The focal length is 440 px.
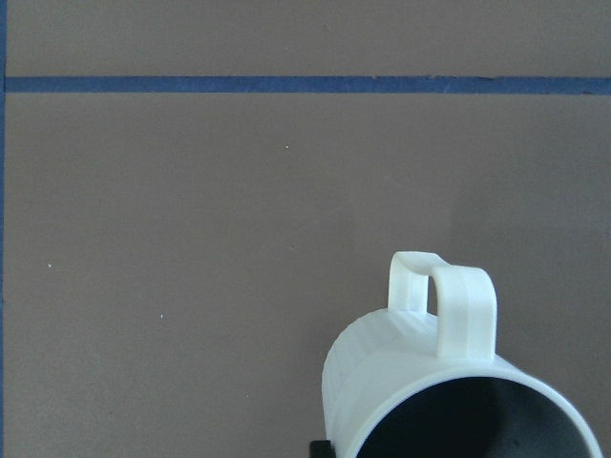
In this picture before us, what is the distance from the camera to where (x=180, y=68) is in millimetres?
272

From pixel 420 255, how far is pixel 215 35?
18.0cm

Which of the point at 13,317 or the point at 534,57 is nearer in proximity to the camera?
the point at 534,57

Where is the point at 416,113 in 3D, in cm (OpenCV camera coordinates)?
(6.5, -7.0, 26.1)

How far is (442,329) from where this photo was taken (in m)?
0.160

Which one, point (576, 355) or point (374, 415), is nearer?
point (374, 415)

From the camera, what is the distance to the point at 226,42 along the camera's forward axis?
0.269 m

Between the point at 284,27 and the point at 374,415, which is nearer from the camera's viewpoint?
the point at 374,415

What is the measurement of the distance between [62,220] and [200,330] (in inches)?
4.42

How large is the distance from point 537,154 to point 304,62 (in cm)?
14.6

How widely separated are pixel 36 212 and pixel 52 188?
0.062 feet

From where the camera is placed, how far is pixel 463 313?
15.9 centimetres

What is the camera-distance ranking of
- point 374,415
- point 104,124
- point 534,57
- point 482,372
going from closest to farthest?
point 374,415 < point 482,372 < point 534,57 < point 104,124

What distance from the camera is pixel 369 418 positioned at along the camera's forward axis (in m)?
0.141

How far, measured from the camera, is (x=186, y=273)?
275mm

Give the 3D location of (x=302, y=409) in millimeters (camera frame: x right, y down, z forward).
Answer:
(-2, 109, 272)

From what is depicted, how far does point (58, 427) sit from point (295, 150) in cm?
23.4

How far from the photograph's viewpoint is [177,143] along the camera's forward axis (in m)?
0.273

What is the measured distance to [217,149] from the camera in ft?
0.890

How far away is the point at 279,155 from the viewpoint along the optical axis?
268 mm

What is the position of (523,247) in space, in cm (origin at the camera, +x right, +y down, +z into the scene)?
(12.7, 0.9, 25.8)

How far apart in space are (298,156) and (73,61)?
0.154m

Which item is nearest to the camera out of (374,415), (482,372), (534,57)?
(374,415)
